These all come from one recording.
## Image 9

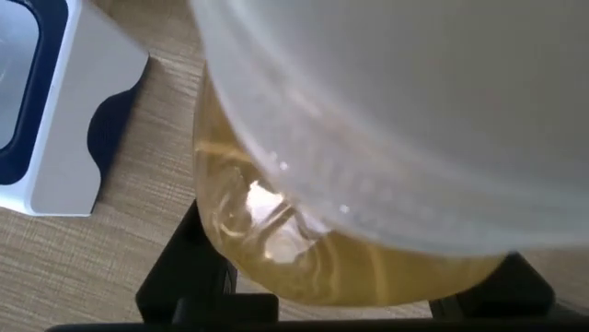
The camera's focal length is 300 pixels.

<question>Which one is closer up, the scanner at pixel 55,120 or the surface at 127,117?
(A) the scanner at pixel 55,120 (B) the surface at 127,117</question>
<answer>A</answer>
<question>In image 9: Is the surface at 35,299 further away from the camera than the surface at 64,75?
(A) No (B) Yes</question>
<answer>B</answer>
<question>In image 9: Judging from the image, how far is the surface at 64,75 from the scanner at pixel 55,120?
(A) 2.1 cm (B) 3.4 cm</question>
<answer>A</answer>
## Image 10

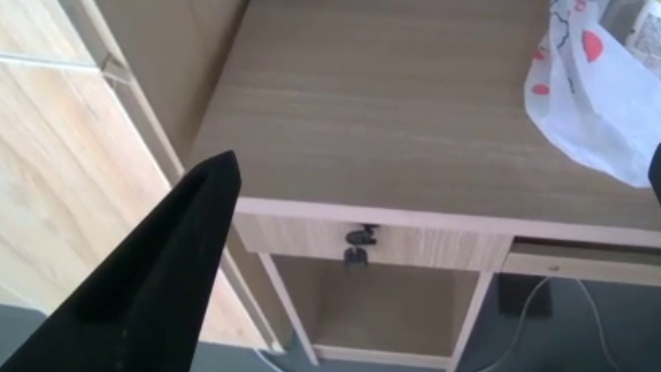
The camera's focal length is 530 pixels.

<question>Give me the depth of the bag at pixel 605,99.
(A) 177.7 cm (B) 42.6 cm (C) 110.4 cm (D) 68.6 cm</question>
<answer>B</answer>
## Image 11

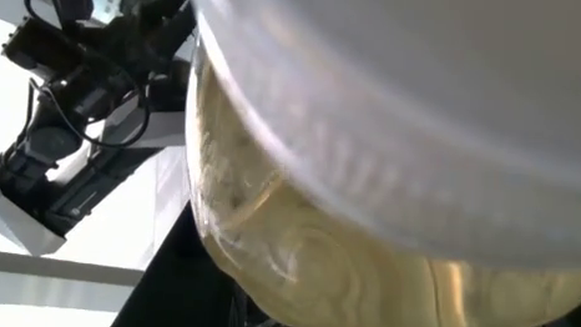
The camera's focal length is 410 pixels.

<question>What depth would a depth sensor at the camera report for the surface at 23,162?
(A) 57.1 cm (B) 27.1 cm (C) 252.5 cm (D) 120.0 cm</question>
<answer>A</answer>
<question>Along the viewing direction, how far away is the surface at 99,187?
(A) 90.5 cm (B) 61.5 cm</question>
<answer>B</answer>
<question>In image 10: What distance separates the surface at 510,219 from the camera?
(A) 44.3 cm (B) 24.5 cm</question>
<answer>A</answer>
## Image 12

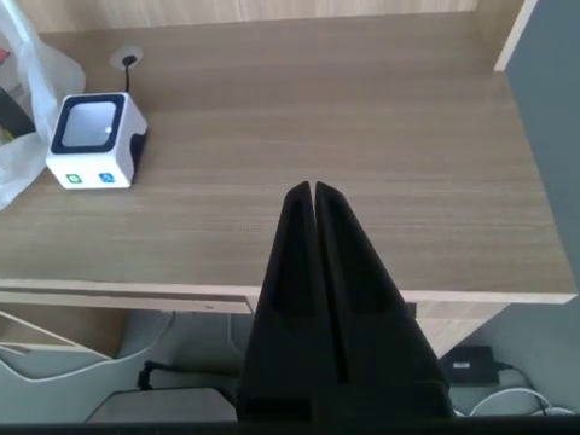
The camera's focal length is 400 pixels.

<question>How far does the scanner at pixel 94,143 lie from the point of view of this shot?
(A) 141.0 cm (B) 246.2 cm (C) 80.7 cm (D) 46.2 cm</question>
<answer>D</answer>
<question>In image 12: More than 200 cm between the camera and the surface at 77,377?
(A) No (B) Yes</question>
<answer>A</answer>
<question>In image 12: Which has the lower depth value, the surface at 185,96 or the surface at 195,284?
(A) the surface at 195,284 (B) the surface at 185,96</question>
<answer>A</answer>
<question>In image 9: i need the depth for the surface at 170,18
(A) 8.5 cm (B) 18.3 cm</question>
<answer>B</answer>
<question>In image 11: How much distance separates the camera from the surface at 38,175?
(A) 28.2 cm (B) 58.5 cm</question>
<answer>B</answer>
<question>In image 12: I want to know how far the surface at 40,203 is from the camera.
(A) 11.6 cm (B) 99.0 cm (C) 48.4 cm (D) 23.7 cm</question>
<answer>C</answer>
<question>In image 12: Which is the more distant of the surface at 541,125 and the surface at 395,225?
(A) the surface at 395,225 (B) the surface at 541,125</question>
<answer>B</answer>
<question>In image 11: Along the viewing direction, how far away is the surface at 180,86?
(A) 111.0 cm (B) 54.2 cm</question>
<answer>B</answer>
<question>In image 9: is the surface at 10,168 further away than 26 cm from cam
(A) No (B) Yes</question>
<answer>A</answer>
